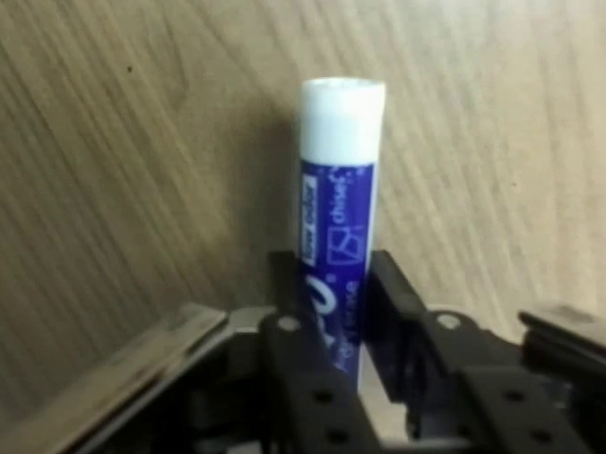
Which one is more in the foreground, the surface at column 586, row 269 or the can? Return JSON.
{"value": null}
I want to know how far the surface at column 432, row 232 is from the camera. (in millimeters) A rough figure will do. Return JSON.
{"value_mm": 196}
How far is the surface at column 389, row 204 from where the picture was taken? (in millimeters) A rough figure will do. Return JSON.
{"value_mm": 192}
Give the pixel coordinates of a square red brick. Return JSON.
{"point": null}
